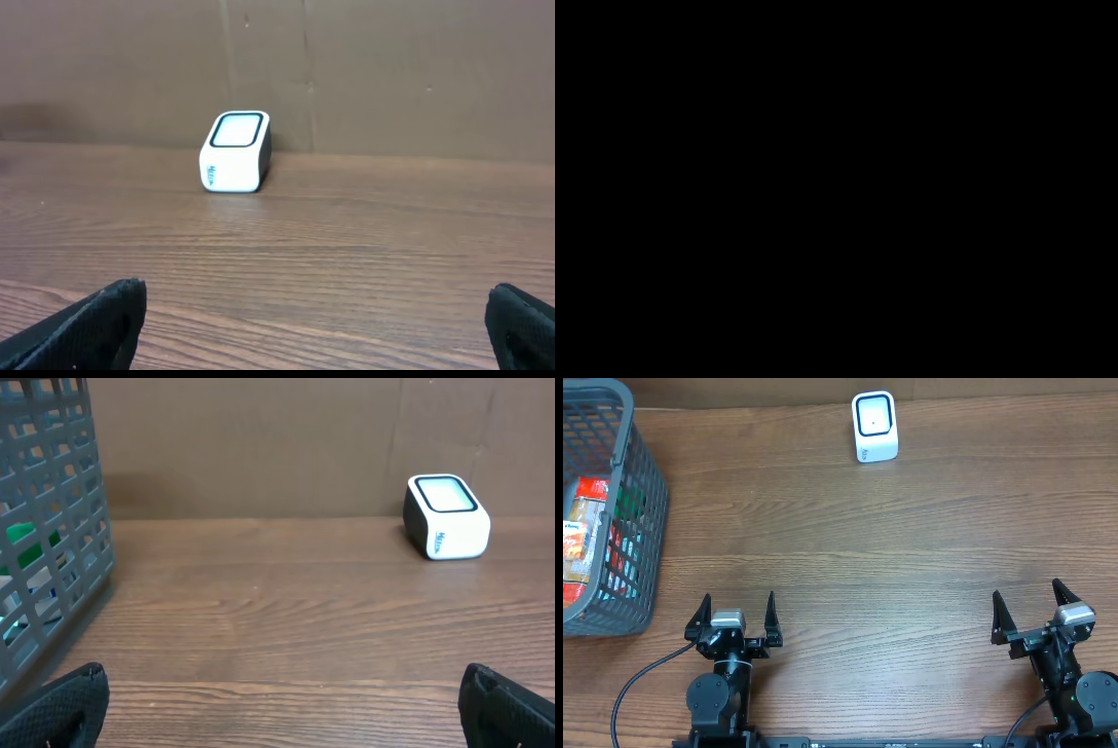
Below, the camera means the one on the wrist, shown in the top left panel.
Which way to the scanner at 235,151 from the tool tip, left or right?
left
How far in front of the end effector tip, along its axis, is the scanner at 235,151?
roughly 16 inches
